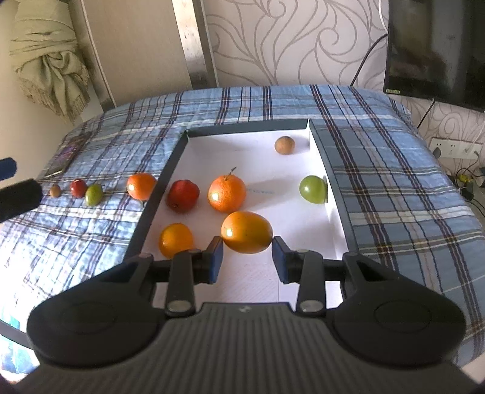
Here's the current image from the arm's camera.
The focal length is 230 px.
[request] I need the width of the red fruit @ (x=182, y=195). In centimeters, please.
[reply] 3.2 cm
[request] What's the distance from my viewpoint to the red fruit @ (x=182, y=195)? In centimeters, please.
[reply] 22.3 cm
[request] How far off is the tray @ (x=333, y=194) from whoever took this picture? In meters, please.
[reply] 0.191 m
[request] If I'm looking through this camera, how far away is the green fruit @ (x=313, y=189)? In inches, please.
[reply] 8.4 in
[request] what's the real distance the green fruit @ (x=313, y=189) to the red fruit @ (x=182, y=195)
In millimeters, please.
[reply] 130 mm
